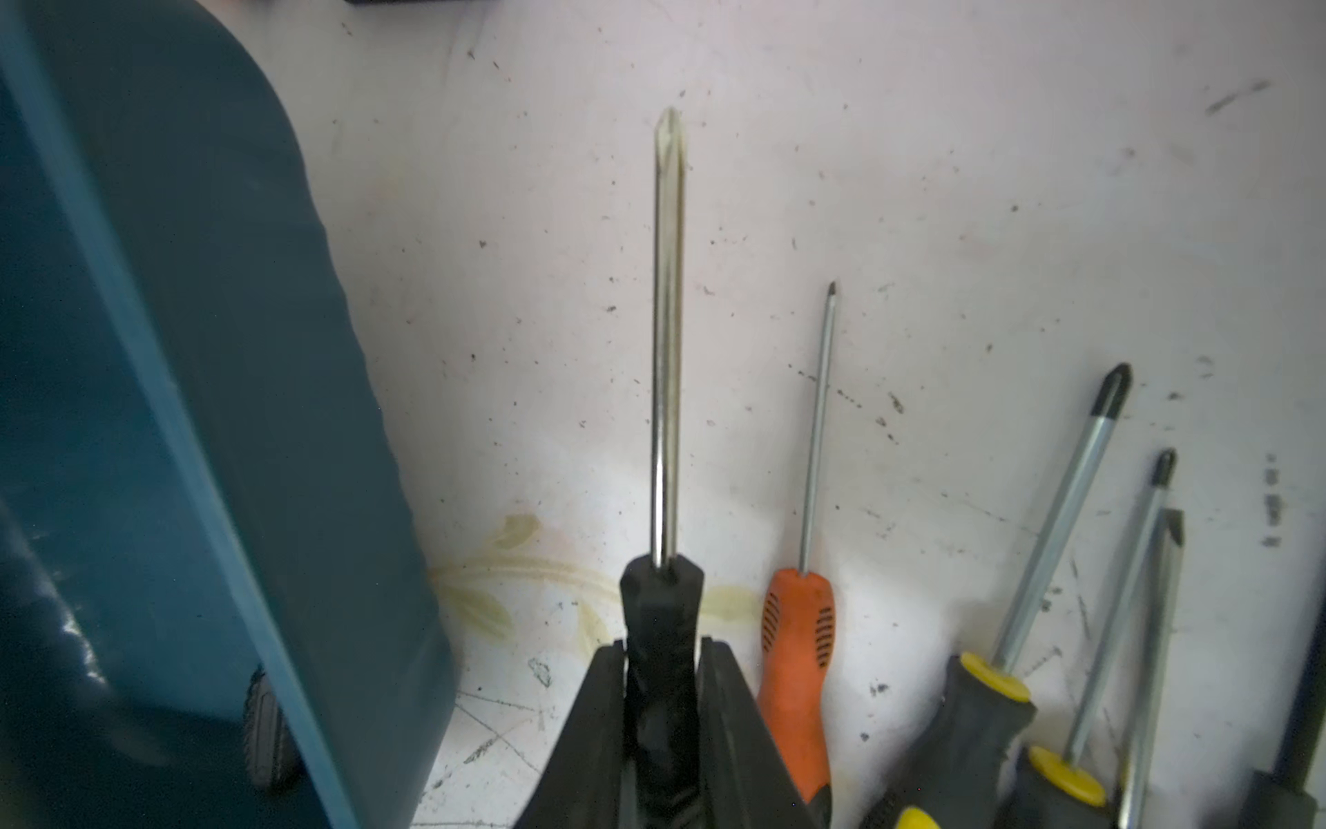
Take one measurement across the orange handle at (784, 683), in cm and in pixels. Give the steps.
Actual span ≈ 1.5 cm
Edges: (762, 683), (822, 685)
Span in the image = sqrt((822 - 762)^2 + (685 - 683)^2) = 60 px
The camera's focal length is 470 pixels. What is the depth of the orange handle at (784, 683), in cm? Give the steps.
Distance = focal length * actual span / span in the image = 470 * 1.5 / 60 = 11.8 cm
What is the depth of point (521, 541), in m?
0.157
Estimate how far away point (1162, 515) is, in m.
0.109
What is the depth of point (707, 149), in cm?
13.6
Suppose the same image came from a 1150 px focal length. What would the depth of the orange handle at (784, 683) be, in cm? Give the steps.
Distance = focal length * actual span / span in the image = 1150 * 1.5 / 60 = 28.8 cm
